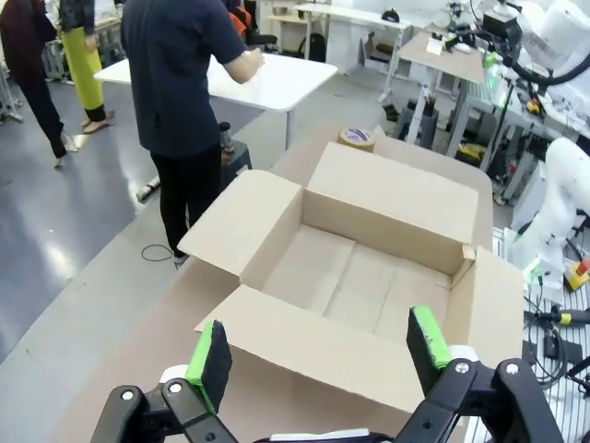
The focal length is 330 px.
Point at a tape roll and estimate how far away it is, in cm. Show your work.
Pixel: (359, 138)
Edge pixels: (339, 133), (374, 143)
Apparent span = √((374 - 339)² + (143 - 133)²) = 36 px
Actual span ≈ 10.1 cm
Depth = focal length · actual span / apparent span = 330 · 10.1 / 36 = 92.6 cm
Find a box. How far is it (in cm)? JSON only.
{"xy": [333, 258], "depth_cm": 66.2}
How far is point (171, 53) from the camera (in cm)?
84.5
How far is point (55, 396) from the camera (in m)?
1.120
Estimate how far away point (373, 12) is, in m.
3.125
